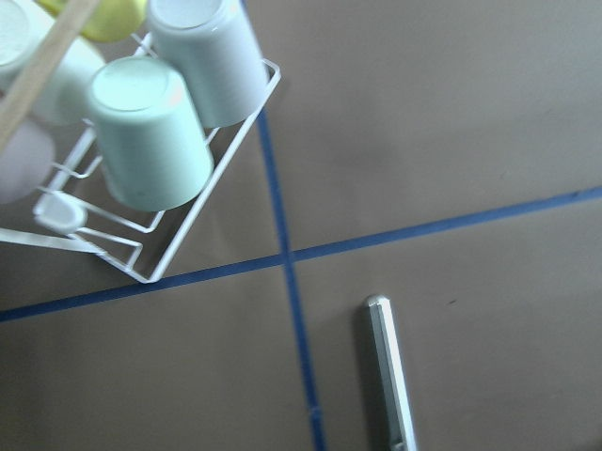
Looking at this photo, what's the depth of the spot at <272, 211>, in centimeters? About 34.0 cm from the camera.
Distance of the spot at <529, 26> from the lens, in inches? Depth: 14.8 in.
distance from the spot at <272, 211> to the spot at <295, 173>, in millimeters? Just about 36 mm.
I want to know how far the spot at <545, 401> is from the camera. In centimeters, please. Around 33.5 cm.
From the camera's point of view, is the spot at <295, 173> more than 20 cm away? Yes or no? yes
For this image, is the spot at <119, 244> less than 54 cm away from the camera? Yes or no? yes
